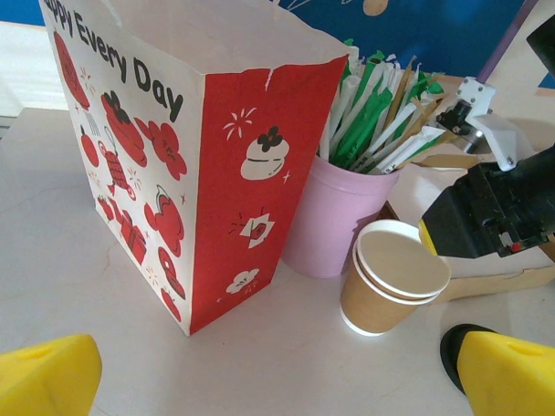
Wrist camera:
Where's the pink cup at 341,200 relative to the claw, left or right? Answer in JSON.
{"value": "right"}

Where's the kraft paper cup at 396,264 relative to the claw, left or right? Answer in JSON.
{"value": "right"}

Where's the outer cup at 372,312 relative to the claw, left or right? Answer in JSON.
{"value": "right"}

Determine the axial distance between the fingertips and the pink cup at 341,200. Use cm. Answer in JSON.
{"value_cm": 24.4}

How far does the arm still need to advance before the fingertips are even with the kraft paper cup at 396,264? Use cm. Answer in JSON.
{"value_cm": 20.4}

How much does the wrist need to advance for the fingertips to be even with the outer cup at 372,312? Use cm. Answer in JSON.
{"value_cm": 20.0}

